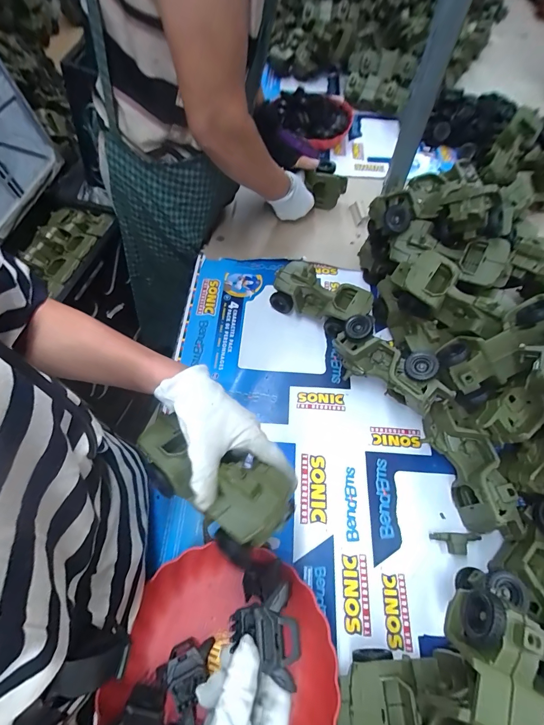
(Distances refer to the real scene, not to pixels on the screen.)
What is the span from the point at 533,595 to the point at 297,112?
1.07 m

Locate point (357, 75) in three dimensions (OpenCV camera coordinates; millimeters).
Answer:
(248, -831, 982)

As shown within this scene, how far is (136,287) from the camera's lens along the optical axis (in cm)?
85.3

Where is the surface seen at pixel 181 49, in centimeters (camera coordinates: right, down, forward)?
(-10.7, -36.9, 40.1)

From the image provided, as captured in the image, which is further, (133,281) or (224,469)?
(133,281)

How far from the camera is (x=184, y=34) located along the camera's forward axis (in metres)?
0.38

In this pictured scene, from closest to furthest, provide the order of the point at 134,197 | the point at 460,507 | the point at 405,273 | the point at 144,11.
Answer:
the point at 144,11
the point at 460,507
the point at 405,273
the point at 134,197

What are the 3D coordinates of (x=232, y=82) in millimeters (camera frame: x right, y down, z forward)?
(-50, -355, 430)

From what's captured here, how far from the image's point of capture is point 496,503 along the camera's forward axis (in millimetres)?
431

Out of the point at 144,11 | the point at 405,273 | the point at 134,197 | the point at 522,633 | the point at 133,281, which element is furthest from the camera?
the point at 133,281

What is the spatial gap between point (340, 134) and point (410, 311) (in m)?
0.57

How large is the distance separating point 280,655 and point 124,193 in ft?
2.31

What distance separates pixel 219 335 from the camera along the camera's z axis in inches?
24.60

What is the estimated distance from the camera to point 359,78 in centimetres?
96.0

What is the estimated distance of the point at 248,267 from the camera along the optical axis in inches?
27.59

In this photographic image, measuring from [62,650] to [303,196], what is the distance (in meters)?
0.76

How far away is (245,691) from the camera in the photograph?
25.3 centimetres

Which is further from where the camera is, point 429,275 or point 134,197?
point 134,197

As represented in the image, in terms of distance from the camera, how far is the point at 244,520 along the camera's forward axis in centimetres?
30.9

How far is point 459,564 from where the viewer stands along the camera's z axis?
0.45m

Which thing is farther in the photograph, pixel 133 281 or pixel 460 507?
pixel 133 281

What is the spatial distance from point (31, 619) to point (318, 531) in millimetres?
348

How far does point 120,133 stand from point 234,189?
0.712 ft
